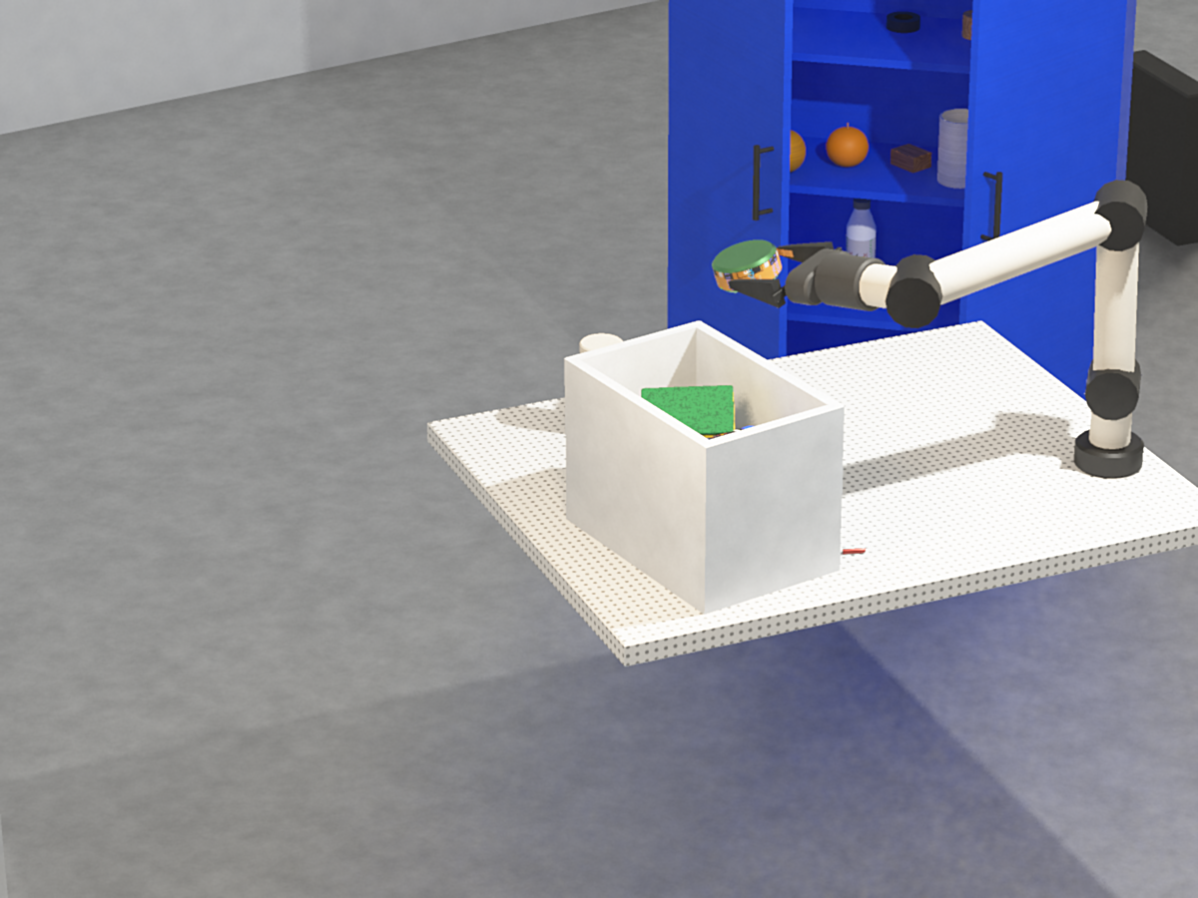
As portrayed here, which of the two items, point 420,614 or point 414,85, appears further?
point 414,85

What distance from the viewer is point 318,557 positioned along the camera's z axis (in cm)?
580.6

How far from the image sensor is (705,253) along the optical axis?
5.947 metres

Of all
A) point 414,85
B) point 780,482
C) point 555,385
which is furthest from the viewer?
point 414,85

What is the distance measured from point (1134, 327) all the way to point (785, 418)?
0.548 metres

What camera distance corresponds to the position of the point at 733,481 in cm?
414.9

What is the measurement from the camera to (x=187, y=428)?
20.493 feet

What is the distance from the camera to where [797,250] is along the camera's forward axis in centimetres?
452.2

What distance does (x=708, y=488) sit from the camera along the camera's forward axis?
413.1cm

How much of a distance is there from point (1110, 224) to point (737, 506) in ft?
2.022

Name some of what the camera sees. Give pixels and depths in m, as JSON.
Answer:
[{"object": "can", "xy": [746, 262], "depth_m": 4.503}]

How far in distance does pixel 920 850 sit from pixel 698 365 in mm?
936

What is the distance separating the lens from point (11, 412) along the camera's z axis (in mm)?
6309

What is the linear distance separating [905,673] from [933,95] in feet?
3.761

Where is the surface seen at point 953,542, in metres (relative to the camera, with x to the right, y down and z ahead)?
(0.435, 0.115, 4.367)

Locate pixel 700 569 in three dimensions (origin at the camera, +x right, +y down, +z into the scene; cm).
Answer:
(11.9, 14.1, 418.4)

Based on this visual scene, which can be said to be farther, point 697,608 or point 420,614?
point 420,614

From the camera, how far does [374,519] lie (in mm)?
5927
